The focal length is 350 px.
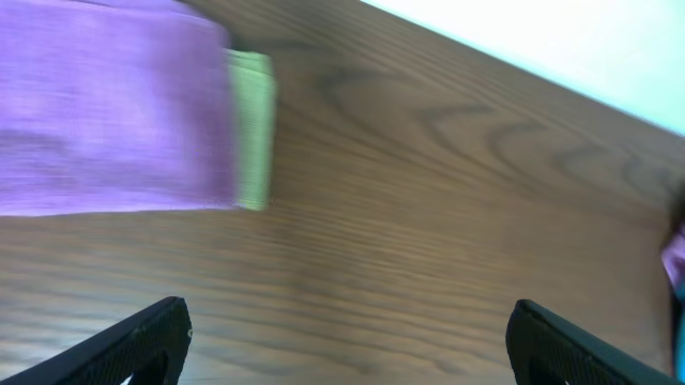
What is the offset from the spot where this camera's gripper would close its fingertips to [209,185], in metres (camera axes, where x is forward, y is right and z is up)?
(0.128, -0.087, 0.038)

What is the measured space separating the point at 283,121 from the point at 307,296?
0.496 ft

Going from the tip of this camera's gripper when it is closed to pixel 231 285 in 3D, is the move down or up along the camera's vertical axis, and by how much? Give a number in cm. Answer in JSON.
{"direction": "down", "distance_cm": 3.8}

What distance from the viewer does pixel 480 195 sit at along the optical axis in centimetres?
37.6

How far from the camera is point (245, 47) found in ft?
0.972

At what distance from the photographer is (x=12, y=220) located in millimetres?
224

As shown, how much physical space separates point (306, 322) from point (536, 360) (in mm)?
233

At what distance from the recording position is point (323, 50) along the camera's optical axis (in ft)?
1.064

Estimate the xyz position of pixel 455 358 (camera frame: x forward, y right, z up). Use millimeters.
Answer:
(341, 108, -164)

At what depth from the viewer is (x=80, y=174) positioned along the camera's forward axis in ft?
0.639

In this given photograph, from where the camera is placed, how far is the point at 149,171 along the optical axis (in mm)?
208

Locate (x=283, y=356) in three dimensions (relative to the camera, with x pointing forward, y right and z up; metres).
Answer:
(0.279, -0.050, -0.132)

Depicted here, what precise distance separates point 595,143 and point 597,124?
2.9 cm

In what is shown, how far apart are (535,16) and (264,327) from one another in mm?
416

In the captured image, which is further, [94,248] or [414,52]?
[414,52]

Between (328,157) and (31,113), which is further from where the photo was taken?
(328,157)

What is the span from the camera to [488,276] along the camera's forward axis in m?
0.367

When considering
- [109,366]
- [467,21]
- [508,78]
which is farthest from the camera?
[508,78]

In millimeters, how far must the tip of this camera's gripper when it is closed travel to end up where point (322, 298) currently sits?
210

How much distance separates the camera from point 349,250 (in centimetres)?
31.1

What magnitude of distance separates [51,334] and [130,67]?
0.589 ft

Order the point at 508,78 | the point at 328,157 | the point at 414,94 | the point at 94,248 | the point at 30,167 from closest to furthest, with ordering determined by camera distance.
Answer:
the point at 30,167, the point at 94,248, the point at 328,157, the point at 414,94, the point at 508,78

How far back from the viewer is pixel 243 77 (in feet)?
0.842

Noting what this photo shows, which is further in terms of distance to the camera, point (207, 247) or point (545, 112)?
point (545, 112)

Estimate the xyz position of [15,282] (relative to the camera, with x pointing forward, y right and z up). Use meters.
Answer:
(0.221, -0.212, -0.058)

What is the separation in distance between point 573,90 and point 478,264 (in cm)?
28.6

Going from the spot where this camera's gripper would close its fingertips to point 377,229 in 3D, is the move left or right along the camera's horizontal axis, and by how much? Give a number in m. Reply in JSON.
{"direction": "right", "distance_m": 0.031}
